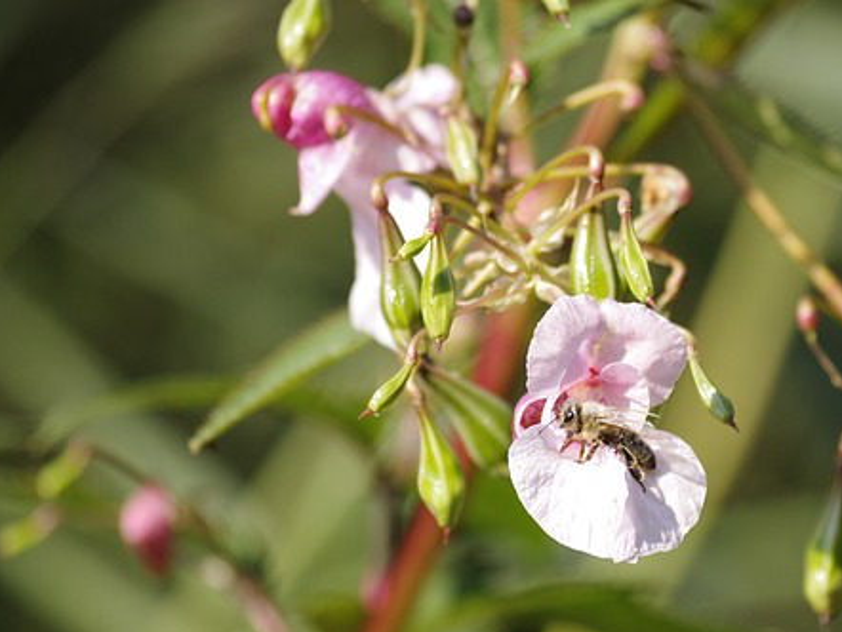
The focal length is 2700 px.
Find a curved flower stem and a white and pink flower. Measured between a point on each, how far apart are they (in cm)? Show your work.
Curved flower stem: pixel (831, 284), depth ~ 33.3 cm
White and pink flower: pixel (360, 157), depth ~ 31.4 cm
Difference in the image plane ~ 5.8 cm
Depth difference = 33.3 - 31.4 = 1.9 cm
Distance = sqrt(difference in the image plane**2 + depth difference**2) = sqrt(5.8**2 + 1.9**2) = 6.1 cm
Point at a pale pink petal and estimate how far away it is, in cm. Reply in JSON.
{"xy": [608, 493], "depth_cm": 28.8}
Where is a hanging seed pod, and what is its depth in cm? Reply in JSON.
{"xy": [833, 551], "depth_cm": 31.7}
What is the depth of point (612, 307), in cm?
28.3
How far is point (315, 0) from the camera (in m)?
0.316
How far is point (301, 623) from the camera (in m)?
0.390
